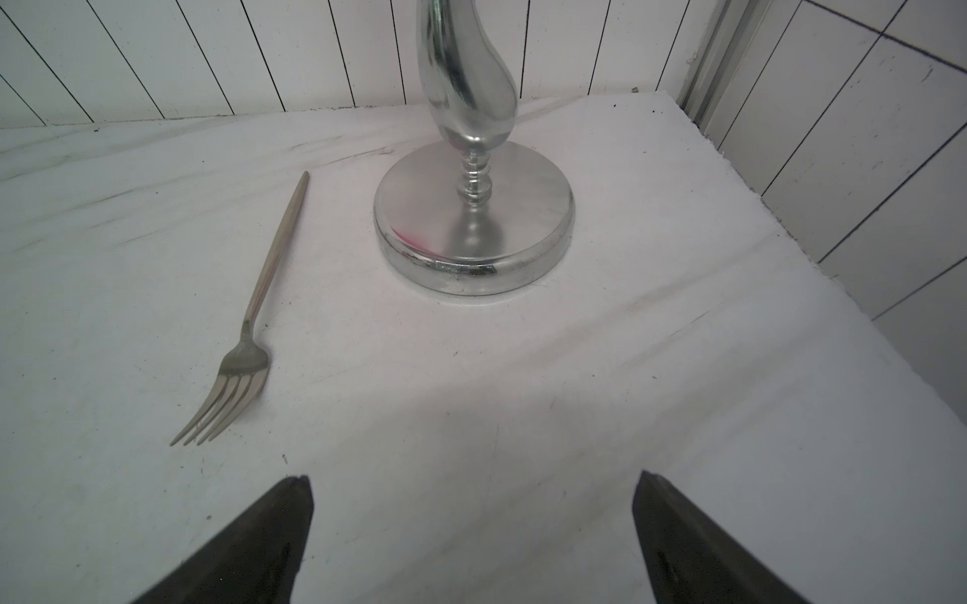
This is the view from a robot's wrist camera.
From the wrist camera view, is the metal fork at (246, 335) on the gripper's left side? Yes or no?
yes
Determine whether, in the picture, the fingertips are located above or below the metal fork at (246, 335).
below
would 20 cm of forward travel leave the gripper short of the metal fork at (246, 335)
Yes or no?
no
